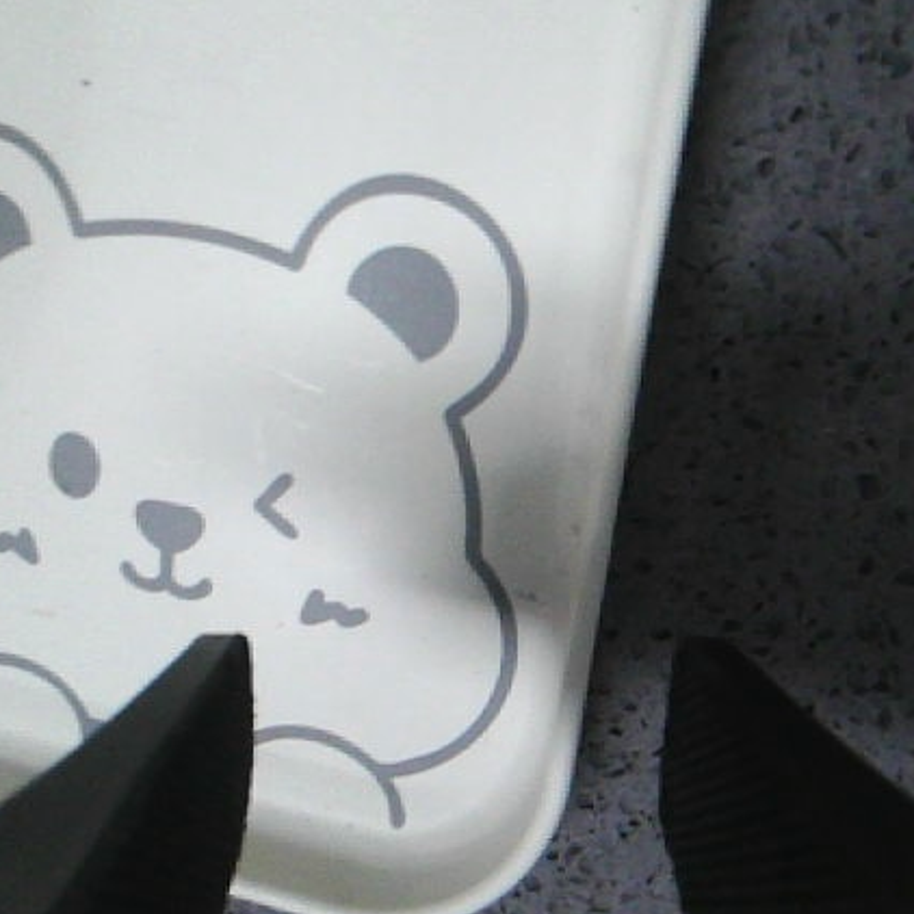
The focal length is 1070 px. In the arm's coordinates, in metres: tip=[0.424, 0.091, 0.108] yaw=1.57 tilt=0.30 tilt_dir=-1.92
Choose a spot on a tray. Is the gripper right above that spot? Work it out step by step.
Tray: pixel (217, 291)
Where the gripper would land: (537, 588)
Error right in the image ≈ -0.052 m
Error up in the image ≈ 0.040 m
Image right, in the arm's axes = (cos(yaw), sin(yaw)) = (cos(1.57), sin(1.57)) = (0.001, 1.000)
Image up, in the arm's axes = (-sin(yaw), cos(yaw)) = (-1.000, 0.001)
Move = error right × image right + error up × image up = -0.052 × (0.001, 1.000) + 0.040 × (-1.000, 0.001) = (-0.040, -0.052) m
Target = tip + move = (0.424, 0.091) + (-0.040, -0.052) = (0.384, 0.039) m
Distance to move = √((-0.040)² + (-0.052)²) = 0.066 m
Lined up (within 0.02 m)? 0.066 ≥ 0.02, so no
